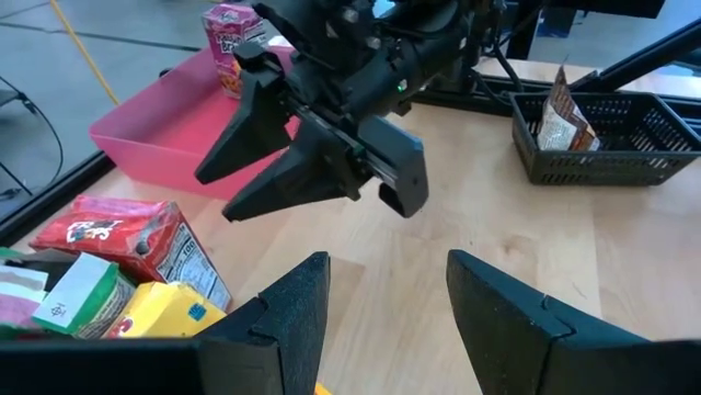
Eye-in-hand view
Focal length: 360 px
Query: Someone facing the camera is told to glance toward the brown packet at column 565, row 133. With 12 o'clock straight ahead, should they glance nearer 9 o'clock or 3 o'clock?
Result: 9 o'clock.
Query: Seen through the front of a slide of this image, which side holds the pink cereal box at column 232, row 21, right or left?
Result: Left.
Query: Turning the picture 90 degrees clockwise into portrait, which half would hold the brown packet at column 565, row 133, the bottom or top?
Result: Bottom.
